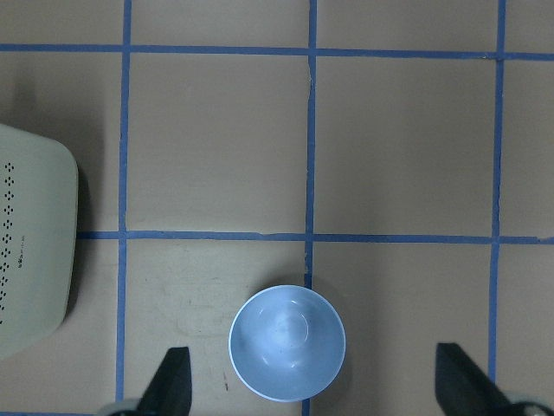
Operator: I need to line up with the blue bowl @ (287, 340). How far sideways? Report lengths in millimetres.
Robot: left: 4 millimetres
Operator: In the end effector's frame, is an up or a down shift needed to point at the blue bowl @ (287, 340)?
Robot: down
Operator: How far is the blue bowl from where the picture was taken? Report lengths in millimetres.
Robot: approximately 519 millimetres
